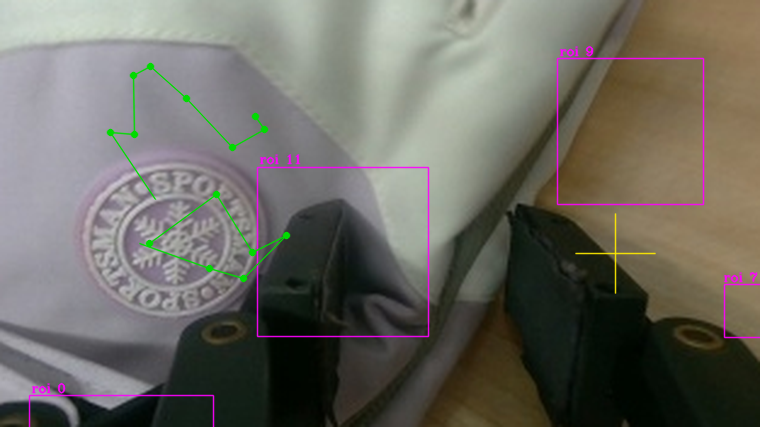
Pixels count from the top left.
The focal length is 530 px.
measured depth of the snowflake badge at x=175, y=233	9.3 centimeters
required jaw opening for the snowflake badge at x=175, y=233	3.2 centimeters
